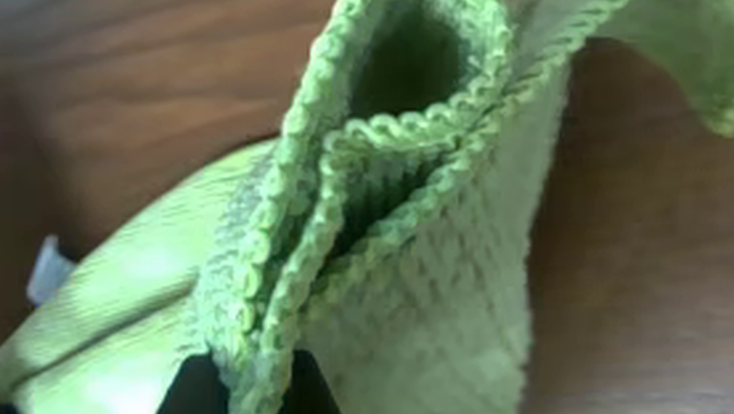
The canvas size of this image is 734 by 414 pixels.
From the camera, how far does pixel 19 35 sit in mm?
309

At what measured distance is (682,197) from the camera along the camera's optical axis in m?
0.197

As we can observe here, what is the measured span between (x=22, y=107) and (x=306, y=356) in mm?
250

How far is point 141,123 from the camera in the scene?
276 mm

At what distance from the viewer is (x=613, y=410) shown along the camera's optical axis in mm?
205

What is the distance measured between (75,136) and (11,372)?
3.36 inches

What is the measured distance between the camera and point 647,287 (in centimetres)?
20.1

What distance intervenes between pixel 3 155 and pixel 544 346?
0.691 ft

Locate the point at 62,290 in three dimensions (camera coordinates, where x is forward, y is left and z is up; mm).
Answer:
(279, 101, -28)

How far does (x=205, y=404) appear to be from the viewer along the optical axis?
8.3 centimetres

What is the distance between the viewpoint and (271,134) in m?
0.251

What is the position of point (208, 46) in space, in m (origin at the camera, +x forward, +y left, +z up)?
(0.262, 0.050, 0.050)

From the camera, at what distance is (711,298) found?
195 millimetres

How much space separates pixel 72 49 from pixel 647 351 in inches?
8.15

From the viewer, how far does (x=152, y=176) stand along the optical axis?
274 mm

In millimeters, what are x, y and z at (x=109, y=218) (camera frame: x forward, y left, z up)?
(284, 87, -4)

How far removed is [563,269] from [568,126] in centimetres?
3.3
